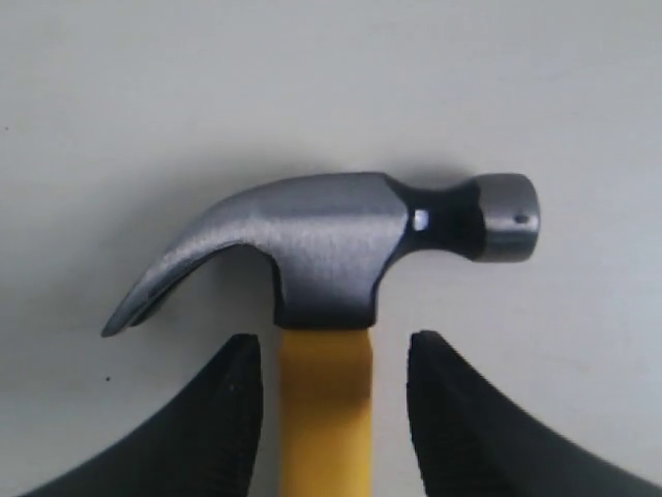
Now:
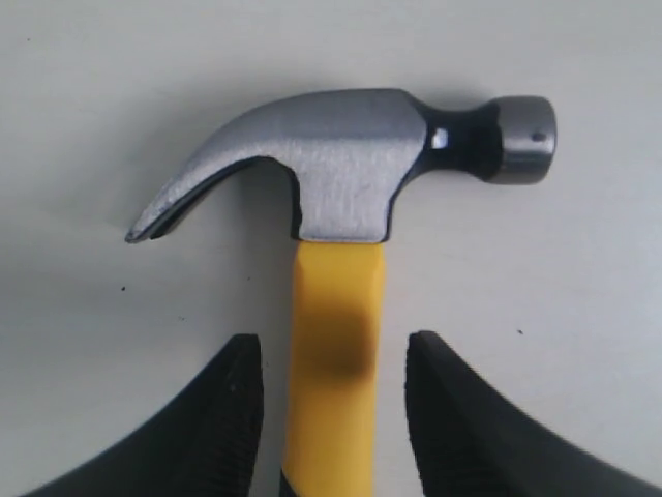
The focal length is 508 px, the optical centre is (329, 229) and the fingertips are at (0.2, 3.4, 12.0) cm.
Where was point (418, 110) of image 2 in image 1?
[398, 194]
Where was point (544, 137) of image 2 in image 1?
[527, 219]
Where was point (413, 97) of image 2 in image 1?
[393, 180]
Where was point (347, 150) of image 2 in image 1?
[327, 236]
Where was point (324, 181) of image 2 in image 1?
[305, 267]
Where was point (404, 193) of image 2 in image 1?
[389, 275]
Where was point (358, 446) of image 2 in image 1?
out of view
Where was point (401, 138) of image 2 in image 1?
[382, 222]
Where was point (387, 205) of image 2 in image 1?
[371, 289]
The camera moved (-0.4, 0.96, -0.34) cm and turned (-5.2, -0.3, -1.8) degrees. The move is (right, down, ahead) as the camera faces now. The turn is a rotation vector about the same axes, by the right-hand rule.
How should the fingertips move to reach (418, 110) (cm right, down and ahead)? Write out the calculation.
Same point in image 1: (398, 194)
Lens distortion: small
Without the rotation = (398, 194) rotated by (5.2, 0.3, 1.8) degrees = (403, 149)
Shift in y = 149 - 110 = 39 px
Pixels from centre = 149 - 229 = -80 px
Depth = (focal length * move down - pixels from centre * move ahead) / shift = (508 * 0.96 - (-80) * (-0.34)) / 39 = (487.68 - 27.2) / 39 = 460.48 / 39 = 11.8 cm
Right of the camera = (x - centre x) * depth / focal length = (418 - 329) * 11.8 / 508 = 2.1 cm
Down from the camera = (y - centre y) * depth / focal length = (110 - 229) * 11.8 / 508 = -2.8 cm
Offset = (right, down, depth) - fingertips = (2.1, -2.8, 11.8) - (0.2, 3.4, 12.0) = (1.9, -6.2, -0.2) cm
Between the fingers? no
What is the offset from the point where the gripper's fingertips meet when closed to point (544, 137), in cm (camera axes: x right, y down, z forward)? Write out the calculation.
Same point in image 1: (527, 219)
Lens distortion: small
Without the rotation = (527, 219) rotated by (5.2, 0.3, 1.8) degrees = (532, 179)
Shift in y = 179 - 137 = 42 px
Pixels from centre = 179 - 229 = -50 px
Depth = (focal length * move down - pixels from centre * move ahead) / shift = (508 * 0.96 - (-50) * (-0.34)) / 42 = (487.68 - 17) / 42 = 470.68 / 42 = 11.2 cm
Right of the camera = (x - centre x) * depth / focal length = (544 - 329) * 11.2 / 508 = 4.7 cm
Down from the camera = (y - centre y) * depth / focal length = (137 - 229) * 11.2 / 508 = -2.0 cm
Offset = (right, down, depth) - fingertips = (4.7, -2.0, 11.2) - (0.2, 3.4, 12.0) = (4.5, -5.4, -0.8) cm
Between the fingers? no
